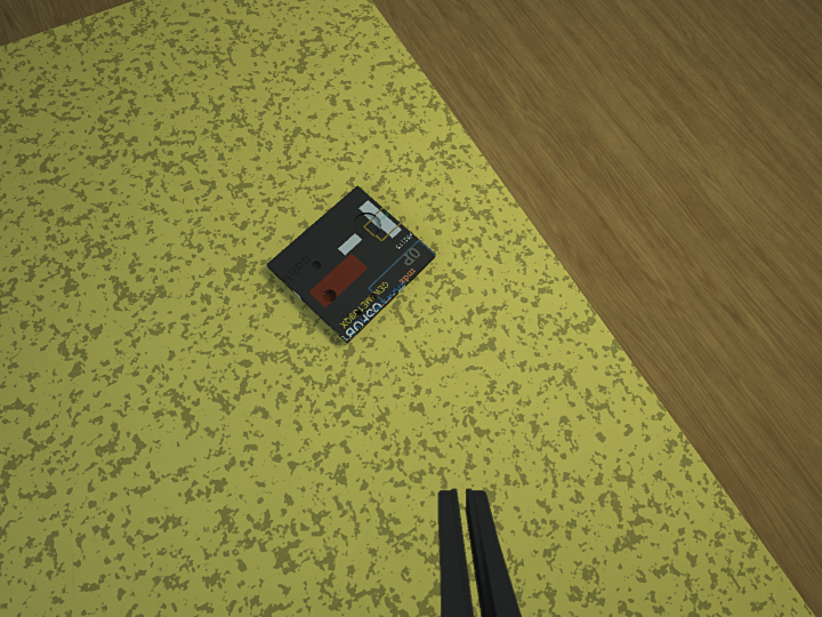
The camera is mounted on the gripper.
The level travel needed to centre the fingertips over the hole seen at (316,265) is 18.3 cm.
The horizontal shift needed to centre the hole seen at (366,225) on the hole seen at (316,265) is 5.6 cm.
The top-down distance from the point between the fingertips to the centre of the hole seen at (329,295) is 15.4 cm.
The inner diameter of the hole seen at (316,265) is 0.8 cm.
